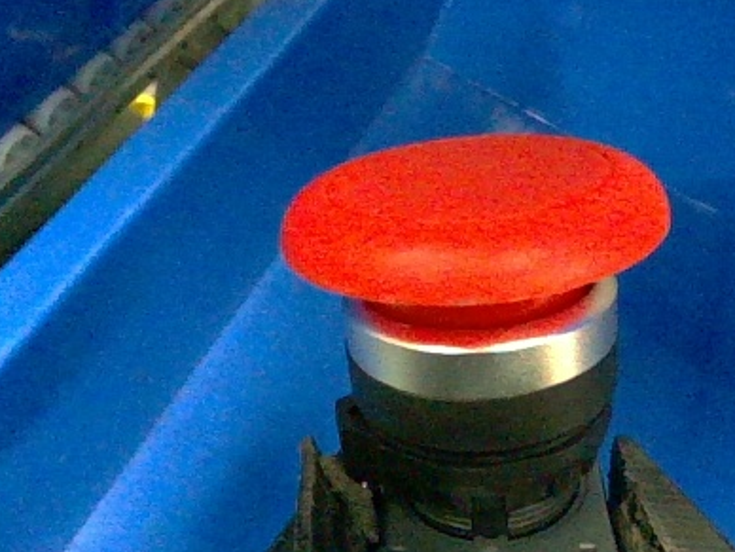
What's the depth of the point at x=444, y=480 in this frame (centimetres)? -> Approximately 7.9 centimetres.
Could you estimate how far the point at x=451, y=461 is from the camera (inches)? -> Approximately 3.1 inches.
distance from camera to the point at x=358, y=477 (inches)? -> Approximately 3.3 inches.
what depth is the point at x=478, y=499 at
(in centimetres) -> Approximately 7.9 centimetres.
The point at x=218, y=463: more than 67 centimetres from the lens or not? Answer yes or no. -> No.
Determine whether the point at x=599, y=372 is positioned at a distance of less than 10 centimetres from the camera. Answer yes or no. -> Yes.
